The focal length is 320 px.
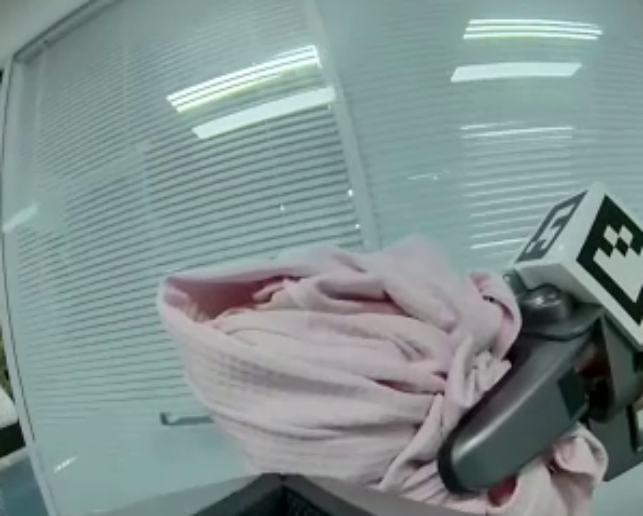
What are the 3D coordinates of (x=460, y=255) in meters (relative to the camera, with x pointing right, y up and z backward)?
(0.286, 0.010, -0.659)

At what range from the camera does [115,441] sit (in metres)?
0.665

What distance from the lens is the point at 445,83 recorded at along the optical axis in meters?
0.709

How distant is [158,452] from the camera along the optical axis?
651 mm

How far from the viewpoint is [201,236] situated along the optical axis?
716 millimetres

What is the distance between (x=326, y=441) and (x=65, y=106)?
1.198 m

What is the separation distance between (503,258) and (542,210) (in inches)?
5.64

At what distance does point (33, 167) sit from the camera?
0.801 m

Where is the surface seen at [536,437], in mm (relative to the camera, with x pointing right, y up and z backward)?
(86, -65, -104)

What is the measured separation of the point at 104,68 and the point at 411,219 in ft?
3.212

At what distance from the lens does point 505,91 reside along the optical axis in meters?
0.695

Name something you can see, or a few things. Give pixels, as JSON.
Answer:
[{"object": "garment", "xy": [324, 363]}]

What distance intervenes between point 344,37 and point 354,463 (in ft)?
2.914

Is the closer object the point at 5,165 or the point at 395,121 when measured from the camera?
the point at 395,121

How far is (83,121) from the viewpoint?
0.799 m

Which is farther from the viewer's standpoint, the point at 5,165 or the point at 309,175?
the point at 5,165

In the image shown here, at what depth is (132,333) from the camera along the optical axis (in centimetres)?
70.0
